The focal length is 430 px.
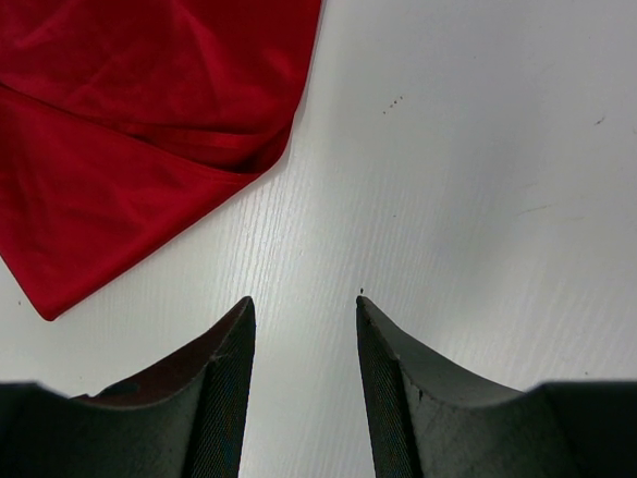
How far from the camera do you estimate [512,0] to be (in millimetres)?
222

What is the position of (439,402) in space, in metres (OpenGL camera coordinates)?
(0.017, -0.023, -0.060)

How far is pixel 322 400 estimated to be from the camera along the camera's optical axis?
0.291 m

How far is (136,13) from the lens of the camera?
0.916 ft

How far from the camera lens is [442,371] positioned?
3.30 inches

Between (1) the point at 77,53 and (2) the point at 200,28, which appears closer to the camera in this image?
(2) the point at 200,28

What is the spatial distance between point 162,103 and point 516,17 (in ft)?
0.717

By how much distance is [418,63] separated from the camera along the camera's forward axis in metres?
0.239

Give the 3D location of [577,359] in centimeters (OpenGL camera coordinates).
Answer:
(14.7, -6.9, -24.2)

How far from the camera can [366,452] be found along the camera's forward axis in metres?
0.288

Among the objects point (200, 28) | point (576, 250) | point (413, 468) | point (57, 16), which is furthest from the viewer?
point (57, 16)

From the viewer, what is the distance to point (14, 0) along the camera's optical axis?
30.4cm

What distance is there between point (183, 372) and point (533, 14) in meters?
0.240

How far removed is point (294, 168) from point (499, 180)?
0.394 feet

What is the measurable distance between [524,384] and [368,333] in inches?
7.28

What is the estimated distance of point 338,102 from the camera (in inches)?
10.03

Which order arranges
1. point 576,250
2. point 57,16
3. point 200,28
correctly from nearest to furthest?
point 576,250
point 200,28
point 57,16

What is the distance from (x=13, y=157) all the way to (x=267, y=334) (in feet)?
0.800

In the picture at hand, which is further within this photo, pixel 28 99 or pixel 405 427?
pixel 28 99

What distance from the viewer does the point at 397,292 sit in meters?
0.264

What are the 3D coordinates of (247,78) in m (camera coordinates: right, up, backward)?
(-0.044, 0.100, -0.266)

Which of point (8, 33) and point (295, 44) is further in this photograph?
point (8, 33)

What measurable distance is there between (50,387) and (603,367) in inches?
16.36
